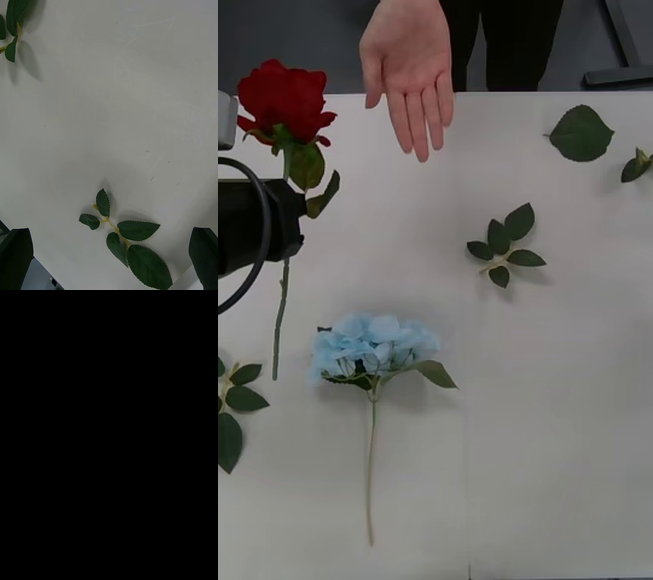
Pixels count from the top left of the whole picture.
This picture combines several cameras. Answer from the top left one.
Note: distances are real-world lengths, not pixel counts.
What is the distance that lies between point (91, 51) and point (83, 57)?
15 mm

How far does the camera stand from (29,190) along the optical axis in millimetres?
351

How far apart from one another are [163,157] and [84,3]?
204 millimetres

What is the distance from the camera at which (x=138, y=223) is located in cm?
23.2

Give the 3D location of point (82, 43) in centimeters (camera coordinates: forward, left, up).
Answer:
(22.2, 3.0, 12.8)

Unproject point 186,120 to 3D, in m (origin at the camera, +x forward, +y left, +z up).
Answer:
(0.179, -0.080, 0.026)

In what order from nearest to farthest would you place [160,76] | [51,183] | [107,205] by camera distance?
1. [160,76]
2. [107,205]
3. [51,183]

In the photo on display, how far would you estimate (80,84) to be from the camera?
0.776ft

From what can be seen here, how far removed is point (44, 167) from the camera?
1.022ft

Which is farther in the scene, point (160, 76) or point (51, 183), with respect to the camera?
point (51, 183)

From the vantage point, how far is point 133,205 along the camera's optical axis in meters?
0.233

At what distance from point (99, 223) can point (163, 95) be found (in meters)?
0.197

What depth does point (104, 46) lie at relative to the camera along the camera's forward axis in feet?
0.680

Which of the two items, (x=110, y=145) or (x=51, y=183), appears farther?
(x=51, y=183)

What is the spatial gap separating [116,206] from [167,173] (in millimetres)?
89

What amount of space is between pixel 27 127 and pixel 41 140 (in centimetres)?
3.8

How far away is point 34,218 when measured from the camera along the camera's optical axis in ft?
1.193

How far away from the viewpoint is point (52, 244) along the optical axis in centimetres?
35.1

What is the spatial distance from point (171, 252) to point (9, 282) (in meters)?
0.199

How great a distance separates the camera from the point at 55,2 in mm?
229

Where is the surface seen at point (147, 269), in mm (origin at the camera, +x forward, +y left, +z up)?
(232, -53, -163)

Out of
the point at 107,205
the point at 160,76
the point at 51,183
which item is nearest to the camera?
the point at 160,76

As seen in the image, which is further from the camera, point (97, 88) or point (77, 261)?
point (77, 261)
